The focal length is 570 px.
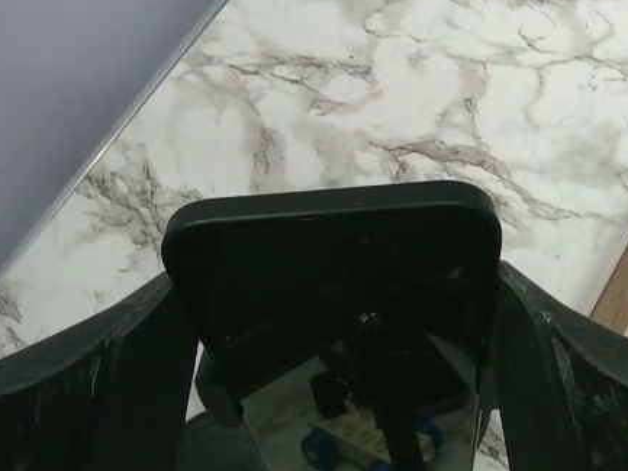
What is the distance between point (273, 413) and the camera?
16.4 centimetres

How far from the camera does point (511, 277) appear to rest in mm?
125

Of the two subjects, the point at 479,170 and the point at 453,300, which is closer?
the point at 453,300

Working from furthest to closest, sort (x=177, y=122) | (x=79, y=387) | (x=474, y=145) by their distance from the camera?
(x=177, y=122) → (x=474, y=145) → (x=79, y=387)

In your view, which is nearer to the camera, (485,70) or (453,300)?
(453,300)

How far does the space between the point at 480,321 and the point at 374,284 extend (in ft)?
0.09

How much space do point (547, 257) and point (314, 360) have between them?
265 mm

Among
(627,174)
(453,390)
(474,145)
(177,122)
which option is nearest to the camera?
(453,390)

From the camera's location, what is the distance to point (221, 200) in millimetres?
119

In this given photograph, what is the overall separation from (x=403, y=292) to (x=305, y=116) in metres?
0.34

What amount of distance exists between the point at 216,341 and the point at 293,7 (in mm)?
419

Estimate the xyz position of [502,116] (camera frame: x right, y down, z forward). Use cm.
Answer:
(13.8, -8.7, 40.2)

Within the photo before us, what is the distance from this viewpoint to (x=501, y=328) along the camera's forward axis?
0.413 feet

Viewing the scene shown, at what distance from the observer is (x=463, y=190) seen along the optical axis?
111 millimetres

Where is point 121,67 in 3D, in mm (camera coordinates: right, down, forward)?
(-172, -151, 517)

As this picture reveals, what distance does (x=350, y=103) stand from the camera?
444mm

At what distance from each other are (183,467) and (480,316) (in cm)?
29.5

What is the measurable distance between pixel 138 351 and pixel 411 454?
10.3 centimetres

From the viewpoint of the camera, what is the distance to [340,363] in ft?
0.48

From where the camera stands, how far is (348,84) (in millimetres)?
450

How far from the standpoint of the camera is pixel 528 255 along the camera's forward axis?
365 mm

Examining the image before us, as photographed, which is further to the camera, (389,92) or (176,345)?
(389,92)

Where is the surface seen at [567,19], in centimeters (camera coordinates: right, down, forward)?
(19.6, -16.7, 41.3)
